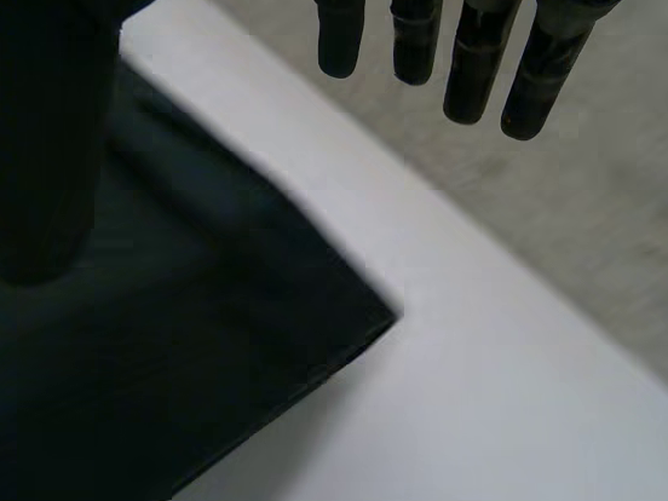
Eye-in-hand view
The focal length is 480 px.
[request] What's the z-distance of point (612, 245) from the camera?
[reply] Seen from the camera, point (612, 245) lies at a depth of 0.579 m.
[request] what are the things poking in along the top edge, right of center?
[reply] black robot gripper fingers
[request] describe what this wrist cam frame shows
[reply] A robot hand is over a white surface with a dark, flat-looking item on the left and a greyish floor visible at the upper right.
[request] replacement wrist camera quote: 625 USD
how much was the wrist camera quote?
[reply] 625 USD
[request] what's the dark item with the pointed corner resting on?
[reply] It's resting on a white surface that looks like a tabletop.
[request] Please estimate how far the table at (484, 418) lies from point (612, 245).
[reply] The table at (484, 418) and point (612, 245) are 0.291 m apart.
